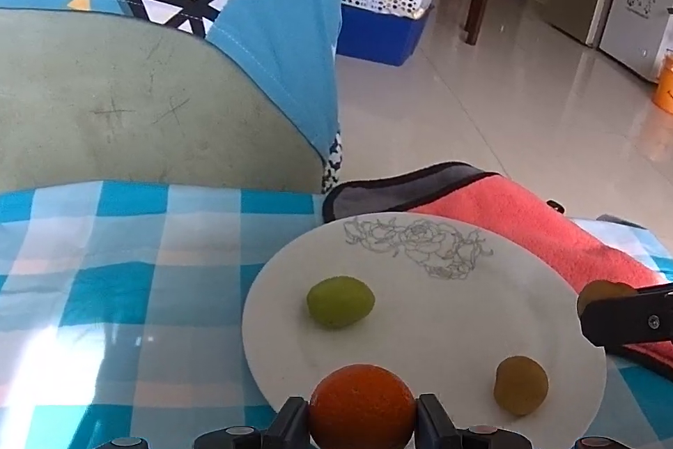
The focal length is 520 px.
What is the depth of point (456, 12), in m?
2.623
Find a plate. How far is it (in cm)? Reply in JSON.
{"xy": [463, 300], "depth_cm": 31.8}
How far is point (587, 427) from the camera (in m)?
0.238
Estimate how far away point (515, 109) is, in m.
1.570
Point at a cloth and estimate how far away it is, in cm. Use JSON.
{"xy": [72, 318], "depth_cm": 27.2}
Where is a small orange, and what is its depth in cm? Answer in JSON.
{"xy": [363, 410], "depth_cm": 13.6}
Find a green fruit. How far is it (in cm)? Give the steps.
Location: (339, 302)
Edges: (311, 315), (368, 287)
Span in pixels = sqrt((368 - 311)^2 + (315 - 287)^2) = 64 px
Physical span: about 3.5 cm
Depth = focal length * physical span / span in pixels = 520 * 3.5 / 64 = 28.4 cm
